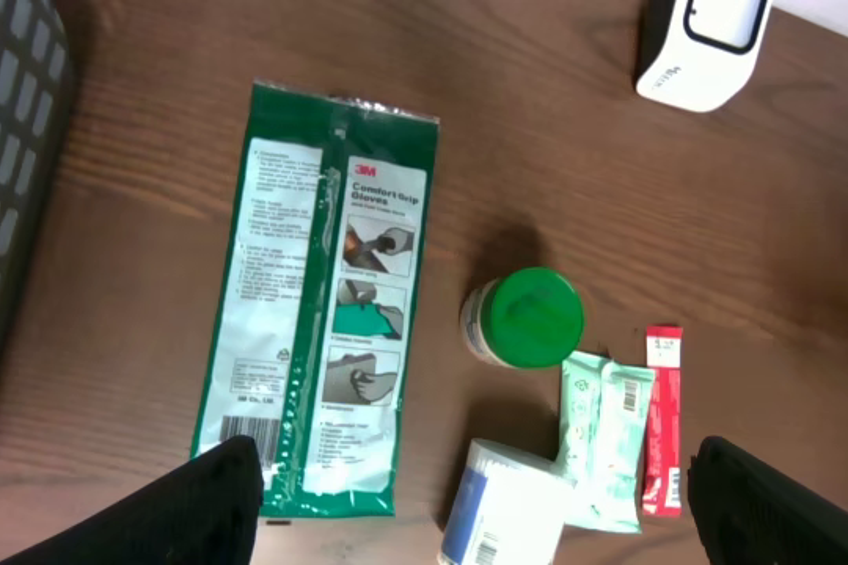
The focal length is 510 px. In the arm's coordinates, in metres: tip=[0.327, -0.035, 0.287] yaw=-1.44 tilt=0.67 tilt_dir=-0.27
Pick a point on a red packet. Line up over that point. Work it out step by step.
Red packet: at (661, 499)
Spot straight below the gripper: (358, 386)
Gap right in the image ≈ 0.249 m
Gap up in the image ≈ -0.094 m
Image right, in the arm's axes = (cos(yaw), sin(yaw)) = (cos(-1.44), sin(-1.44)) = (0.130, -0.991)
Image up, in the arm's axes = (-sin(yaw), cos(yaw)) = (0.991, 0.130)
Move = gap right × image right + gap up × image up = 0.249 × (0.130, -0.991) + (-0.094) × (0.991, 0.130) = (-0.061, -0.259) m
Goal = tip + move = (0.327, -0.035) + (-0.061, -0.259) = (0.266, -0.294) m
Distance to move = √((-0.061)² + (-0.259)²) = 0.266 m
Lined up before moving (within 0.02 m)? 0.266 ≥ 0.02, so no
